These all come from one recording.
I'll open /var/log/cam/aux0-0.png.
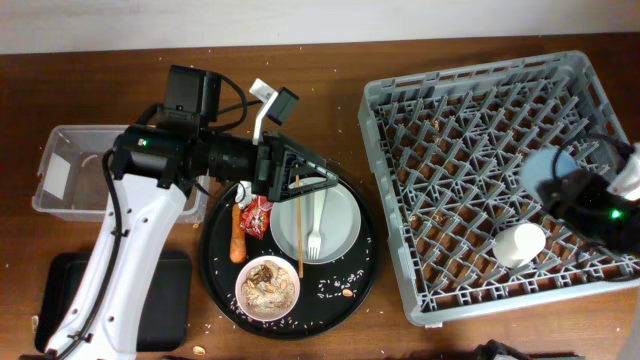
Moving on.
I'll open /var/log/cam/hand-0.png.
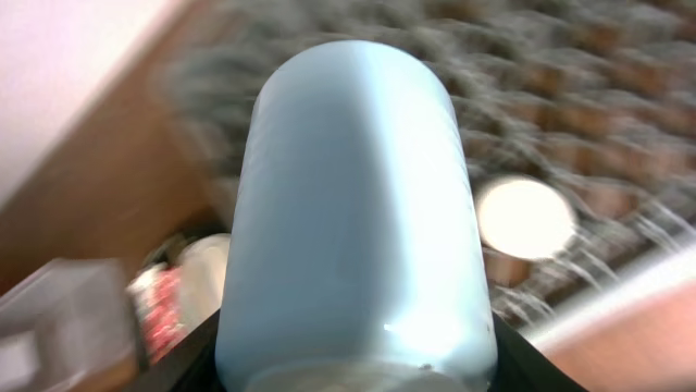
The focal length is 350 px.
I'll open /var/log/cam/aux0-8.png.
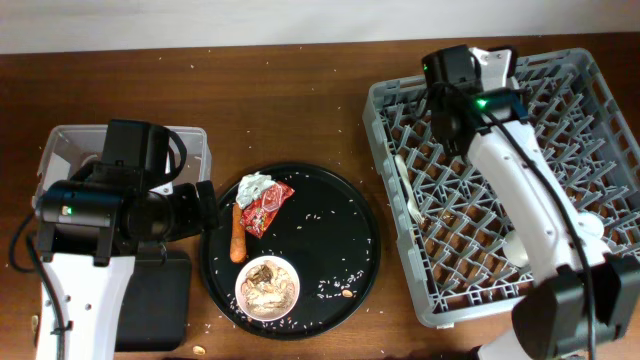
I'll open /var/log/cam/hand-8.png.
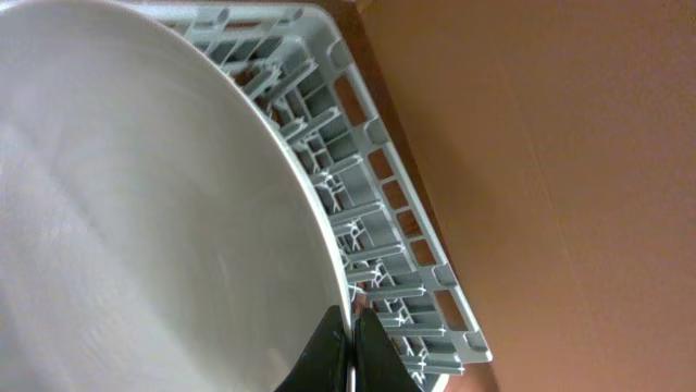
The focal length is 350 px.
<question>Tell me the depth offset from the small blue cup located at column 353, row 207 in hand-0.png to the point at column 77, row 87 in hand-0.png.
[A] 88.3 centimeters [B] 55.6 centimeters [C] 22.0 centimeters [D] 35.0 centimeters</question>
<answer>[B] 55.6 centimeters</answer>
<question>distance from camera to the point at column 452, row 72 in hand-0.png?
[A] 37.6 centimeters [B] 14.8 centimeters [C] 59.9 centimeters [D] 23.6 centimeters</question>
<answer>[A] 37.6 centimeters</answer>
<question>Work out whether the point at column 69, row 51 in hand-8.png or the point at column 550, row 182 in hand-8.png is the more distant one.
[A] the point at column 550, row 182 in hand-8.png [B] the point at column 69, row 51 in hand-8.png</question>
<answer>[A] the point at column 550, row 182 in hand-8.png</answer>
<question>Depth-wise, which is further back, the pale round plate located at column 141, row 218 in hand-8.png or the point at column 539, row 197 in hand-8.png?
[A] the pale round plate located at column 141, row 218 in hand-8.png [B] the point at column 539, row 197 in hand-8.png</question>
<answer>[B] the point at column 539, row 197 in hand-8.png</answer>
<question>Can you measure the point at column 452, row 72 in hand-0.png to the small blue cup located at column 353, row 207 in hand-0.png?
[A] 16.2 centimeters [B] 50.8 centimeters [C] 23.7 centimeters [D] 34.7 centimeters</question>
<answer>[D] 34.7 centimeters</answer>
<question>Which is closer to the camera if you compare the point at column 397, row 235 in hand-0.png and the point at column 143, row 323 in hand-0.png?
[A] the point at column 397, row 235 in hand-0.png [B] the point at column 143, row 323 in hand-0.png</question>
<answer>[A] the point at column 397, row 235 in hand-0.png</answer>
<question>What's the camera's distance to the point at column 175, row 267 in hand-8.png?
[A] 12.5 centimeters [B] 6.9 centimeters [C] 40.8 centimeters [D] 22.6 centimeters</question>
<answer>[A] 12.5 centimeters</answer>
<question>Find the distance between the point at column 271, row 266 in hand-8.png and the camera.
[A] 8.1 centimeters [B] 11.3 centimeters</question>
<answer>[B] 11.3 centimeters</answer>
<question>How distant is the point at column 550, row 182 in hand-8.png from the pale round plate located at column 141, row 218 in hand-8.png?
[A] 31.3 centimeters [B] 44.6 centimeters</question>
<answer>[B] 44.6 centimeters</answer>
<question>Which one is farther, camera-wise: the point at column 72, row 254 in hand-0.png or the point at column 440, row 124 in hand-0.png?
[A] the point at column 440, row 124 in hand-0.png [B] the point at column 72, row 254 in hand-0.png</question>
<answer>[B] the point at column 72, row 254 in hand-0.png</answer>
